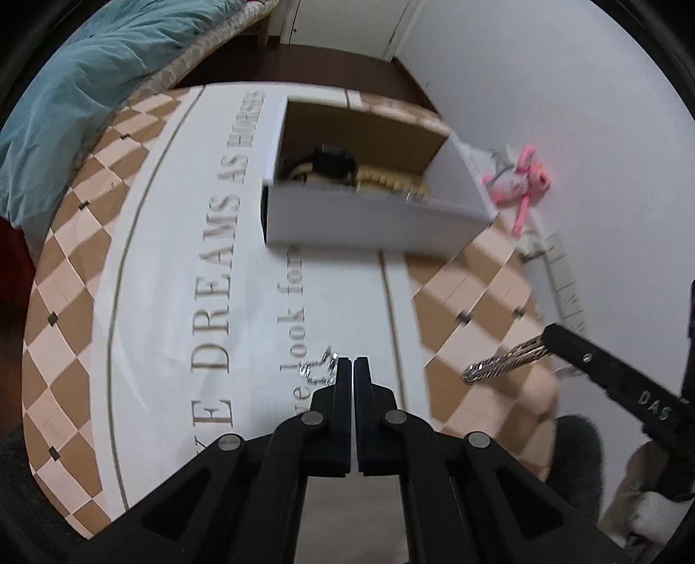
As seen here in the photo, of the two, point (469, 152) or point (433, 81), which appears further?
point (433, 81)

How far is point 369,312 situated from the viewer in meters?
0.205

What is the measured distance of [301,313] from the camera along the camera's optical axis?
19.0 centimetres

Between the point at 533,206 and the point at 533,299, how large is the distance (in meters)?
0.643

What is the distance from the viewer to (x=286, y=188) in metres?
0.144

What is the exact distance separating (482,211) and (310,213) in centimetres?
14.4

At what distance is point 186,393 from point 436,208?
212 mm

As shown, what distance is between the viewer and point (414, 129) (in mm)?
225

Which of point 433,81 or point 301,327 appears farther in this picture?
point 433,81

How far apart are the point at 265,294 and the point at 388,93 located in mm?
1647

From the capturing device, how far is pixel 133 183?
18.3cm

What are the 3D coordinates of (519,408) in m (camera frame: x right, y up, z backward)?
(0.163, -0.109, -0.202)

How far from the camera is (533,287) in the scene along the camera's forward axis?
731 mm

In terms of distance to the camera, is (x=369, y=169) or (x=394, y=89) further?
(x=394, y=89)

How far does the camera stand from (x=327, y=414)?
80mm

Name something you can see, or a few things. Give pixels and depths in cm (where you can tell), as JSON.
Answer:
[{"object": "white cardboard box", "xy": [374, 221], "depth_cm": 18.5}, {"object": "thin silver necklace", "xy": [319, 369]}, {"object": "black band", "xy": [332, 163]}]

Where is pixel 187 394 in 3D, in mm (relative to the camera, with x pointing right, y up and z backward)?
(-107, -66, -145)

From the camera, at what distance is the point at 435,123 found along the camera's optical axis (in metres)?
0.368
